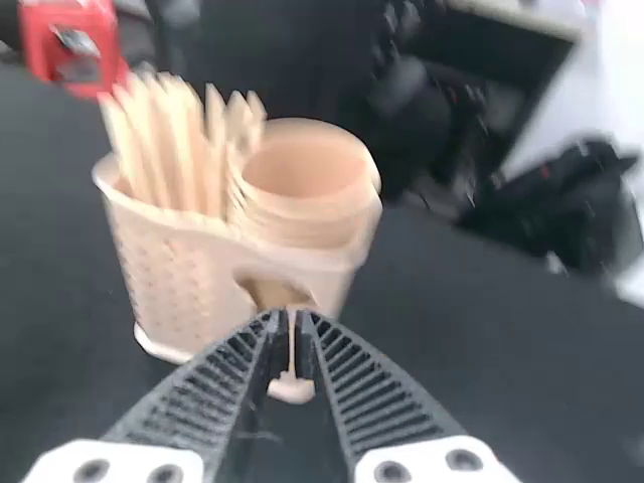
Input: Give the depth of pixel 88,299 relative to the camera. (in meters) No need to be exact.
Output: 0.36 m
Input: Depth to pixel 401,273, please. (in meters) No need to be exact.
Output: 0.42 m
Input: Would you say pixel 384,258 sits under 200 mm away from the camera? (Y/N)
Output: N
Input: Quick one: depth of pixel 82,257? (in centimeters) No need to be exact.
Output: 38 cm
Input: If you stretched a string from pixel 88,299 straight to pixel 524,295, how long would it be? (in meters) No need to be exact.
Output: 0.37 m
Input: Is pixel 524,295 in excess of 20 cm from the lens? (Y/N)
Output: Y
